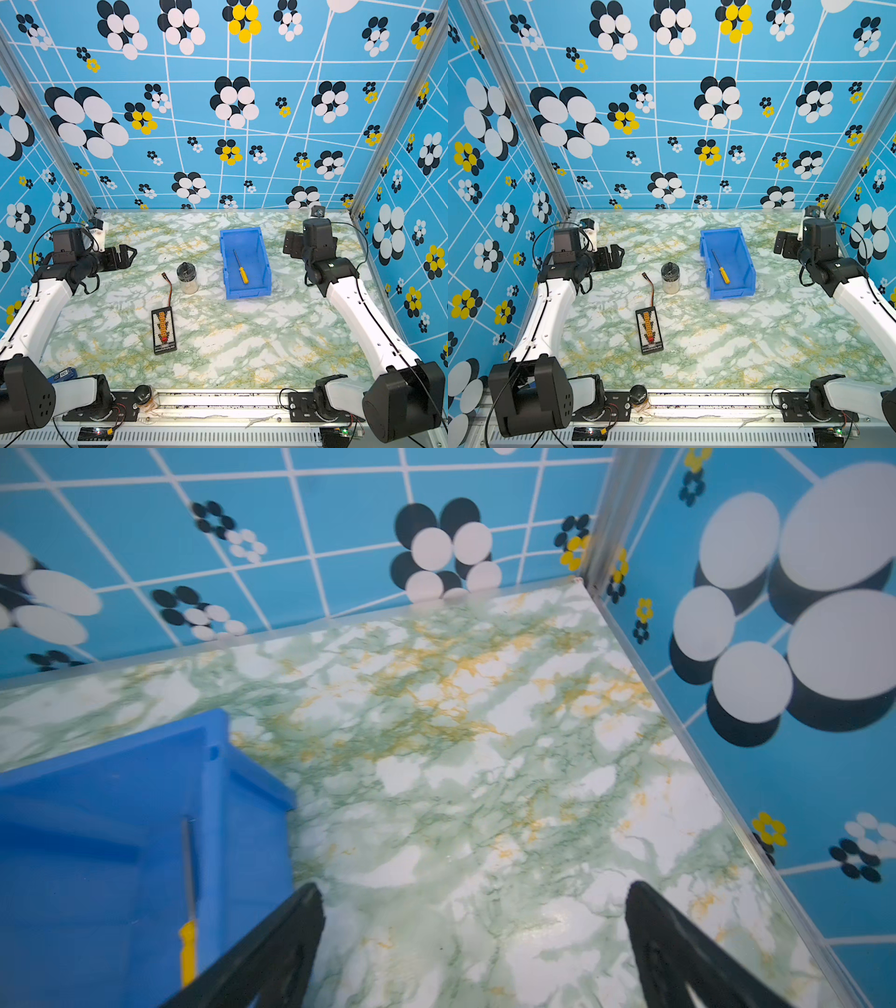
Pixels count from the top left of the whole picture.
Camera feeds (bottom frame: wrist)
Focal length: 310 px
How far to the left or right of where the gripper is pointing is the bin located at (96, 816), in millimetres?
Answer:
The left/right gap between the gripper fingers and the bin located at (96, 816) measures 289 mm left.
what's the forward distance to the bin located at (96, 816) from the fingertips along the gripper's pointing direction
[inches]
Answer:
Along the tool axis, the bin located at (96, 816) sits beyond the tool tip by 5.2 in.
